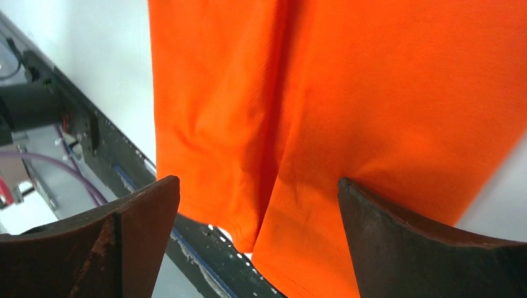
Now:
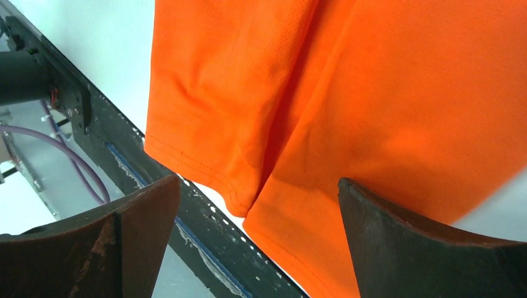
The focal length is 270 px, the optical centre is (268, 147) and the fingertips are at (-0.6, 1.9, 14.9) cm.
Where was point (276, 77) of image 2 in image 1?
[255, 119]
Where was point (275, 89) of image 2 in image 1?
[256, 129]
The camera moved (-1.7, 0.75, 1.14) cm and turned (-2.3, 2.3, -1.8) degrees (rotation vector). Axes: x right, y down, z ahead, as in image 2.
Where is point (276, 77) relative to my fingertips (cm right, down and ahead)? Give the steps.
Same point in image 1: (255, 119)
Lens distortion: small
Without the rotation = (255, 119) rotated by (2.3, -2.3, 1.8) degrees = (245, 107)
Shift in x = 245 - 276 = -31 px
Pixels from centre = 245 - 268 = -23 px
Depth = (focal length * move right - pixels from centre * move ahead) / shift = (270 * (-1.7) - (-23) * 1.14) / (-31) = (-459 - (-26.22)) / (-31) = -432.78 / (-31) = 14.0 cm
Right of the camera = (x - centre x) * depth / focal length = (276 - 268) * 14.0 / 270 = 0.4 cm
Down from the camera = (y - centre y) * depth / focal length = (77 - 147) * 14.0 / 270 = -3.6 cm
From the fingertips = (right, down, depth) - fingertips = (0.4, -3.6, 14.0) - (-0.6, 1.9, 14.9) = (1.0, -5.5, -0.9) cm
Between the fingers? no
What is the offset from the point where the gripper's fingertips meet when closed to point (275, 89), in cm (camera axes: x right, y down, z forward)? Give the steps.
Same point in image 1: (256, 129)
Lens distortion: small
Without the rotation = (256, 129) rotated by (2.3, -2.3, 1.8) degrees = (246, 117)
Shift in x = 246 - 275 = -29 px
Pixels from centre = 246 - 268 = -22 px
Depth = (focal length * move right - pixels from centre * move ahead) / shift = (270 * (-1.7) - (-22) * 1.14) / (-29) = (-459 - (-25.08)) / (-29) = -433.92 / (-29) = 15.0 cm
Right of the camera = (x - centre x) * depth / focal length = (275 - 268) * 15.0 / 270 = 0.4 cm
Down from the camera = (y - centre y) * depth / focal length = (89 - 147) * 15.0 / 270 = -3.2 cm
From the fingertips = (right, down, depth) - fingertips = (0.4, -3.2, 15.0) - (-0.6, 1.9, 14.9) = (1.0, -5.1, 0.1) cm
Between the fingers? no
